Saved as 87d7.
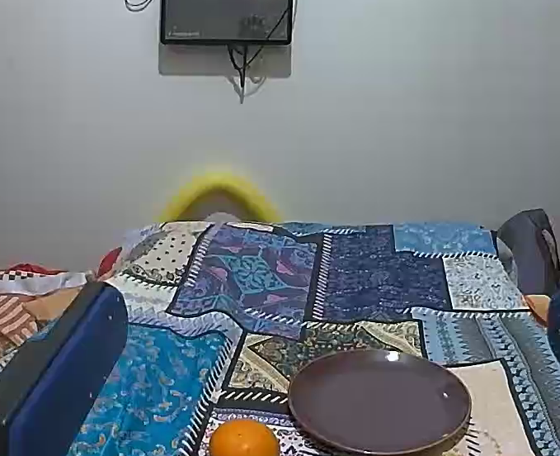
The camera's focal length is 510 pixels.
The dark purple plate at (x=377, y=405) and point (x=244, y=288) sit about 29.5cm from each other.
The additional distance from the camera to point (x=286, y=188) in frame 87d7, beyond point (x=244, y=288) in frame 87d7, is 89.6cm.
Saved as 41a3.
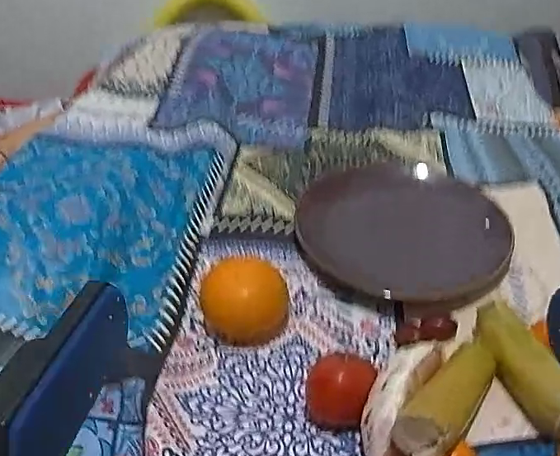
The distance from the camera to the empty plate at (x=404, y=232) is 44.3cm.
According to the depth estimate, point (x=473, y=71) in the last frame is 67.7cm from the camera.
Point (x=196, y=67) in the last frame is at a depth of 63.5cm.
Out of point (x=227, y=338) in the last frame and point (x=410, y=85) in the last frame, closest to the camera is point (x=227, y=338) in the last frame.
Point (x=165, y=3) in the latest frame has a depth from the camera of 135.7cm.
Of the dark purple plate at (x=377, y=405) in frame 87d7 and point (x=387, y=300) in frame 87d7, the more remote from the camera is point (x=387, y=300) in frame 87d7.
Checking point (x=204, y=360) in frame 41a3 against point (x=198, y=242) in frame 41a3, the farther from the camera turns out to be point (x=198, y=242) in frame 41a3.
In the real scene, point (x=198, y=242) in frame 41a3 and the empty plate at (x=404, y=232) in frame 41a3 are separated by 18.1cm, point to point.
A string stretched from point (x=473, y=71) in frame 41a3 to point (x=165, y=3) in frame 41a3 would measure 101.8cm.
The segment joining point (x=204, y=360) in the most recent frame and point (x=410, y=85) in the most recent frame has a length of 47.9cm.
